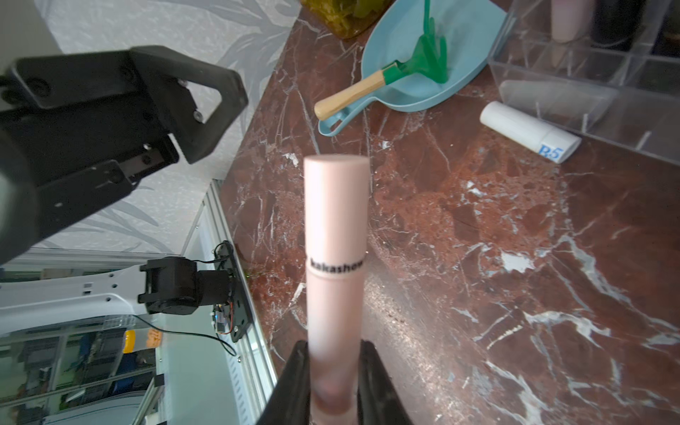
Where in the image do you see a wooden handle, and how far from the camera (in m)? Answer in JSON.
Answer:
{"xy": [351, 96], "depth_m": 0.284}

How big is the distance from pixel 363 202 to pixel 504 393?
21.6cm

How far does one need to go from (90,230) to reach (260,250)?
0.511m

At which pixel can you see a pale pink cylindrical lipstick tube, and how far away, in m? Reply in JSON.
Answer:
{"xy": [336, 239], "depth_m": 0.065}

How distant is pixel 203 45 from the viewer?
50.1cm

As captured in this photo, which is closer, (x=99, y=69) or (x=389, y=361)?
(x=99, y=69)

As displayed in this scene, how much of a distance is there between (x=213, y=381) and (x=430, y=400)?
0.469 metres

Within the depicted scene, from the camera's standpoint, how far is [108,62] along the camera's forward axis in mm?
132

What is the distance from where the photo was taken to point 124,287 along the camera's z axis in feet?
1.170

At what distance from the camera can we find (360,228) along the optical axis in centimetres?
6.6

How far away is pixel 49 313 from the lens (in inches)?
12.08

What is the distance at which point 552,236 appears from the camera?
0.177m

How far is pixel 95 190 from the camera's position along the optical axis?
130 millimetres

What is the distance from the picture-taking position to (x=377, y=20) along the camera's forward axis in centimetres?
33.1

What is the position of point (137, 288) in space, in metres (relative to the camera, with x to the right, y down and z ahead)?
(-0.298, 0.106, 0.367)

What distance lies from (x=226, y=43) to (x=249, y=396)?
0.646 meters

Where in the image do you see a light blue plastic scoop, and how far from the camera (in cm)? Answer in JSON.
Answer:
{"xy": [463, 62], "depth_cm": 23.8}

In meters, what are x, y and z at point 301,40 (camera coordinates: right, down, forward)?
(-0.058, -0.313, 0.462)

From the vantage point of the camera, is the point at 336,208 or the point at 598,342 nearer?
the point at 336,208

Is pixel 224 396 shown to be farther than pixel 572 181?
Yes
